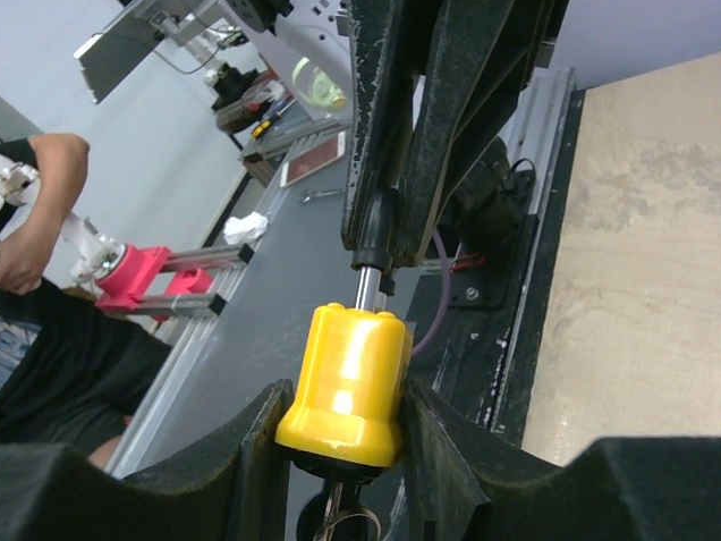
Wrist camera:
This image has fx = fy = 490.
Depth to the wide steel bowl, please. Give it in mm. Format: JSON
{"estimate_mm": null}
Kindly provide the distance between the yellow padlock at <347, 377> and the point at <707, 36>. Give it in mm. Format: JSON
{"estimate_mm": 698}
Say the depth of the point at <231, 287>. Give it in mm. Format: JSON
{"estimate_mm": 866}
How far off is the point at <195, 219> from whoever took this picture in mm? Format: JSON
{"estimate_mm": 2920}
